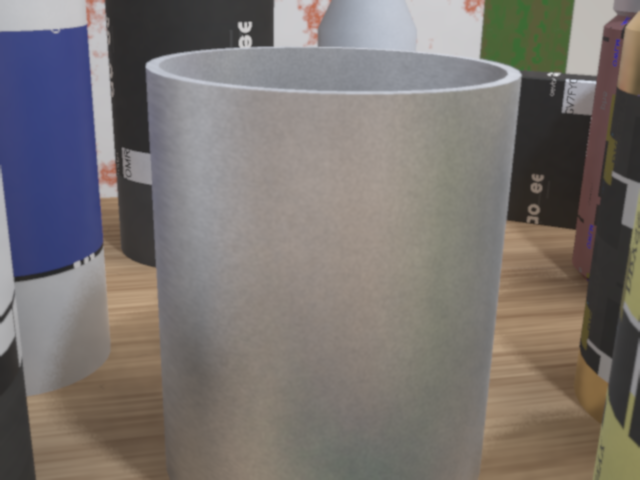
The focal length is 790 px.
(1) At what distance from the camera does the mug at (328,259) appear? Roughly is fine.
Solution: 16 centimeters
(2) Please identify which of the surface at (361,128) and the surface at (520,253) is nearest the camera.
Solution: The surface at (361,128)
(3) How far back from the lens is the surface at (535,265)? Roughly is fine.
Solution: 38 centimeters
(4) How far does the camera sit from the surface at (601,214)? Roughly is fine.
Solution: 24 centimeters
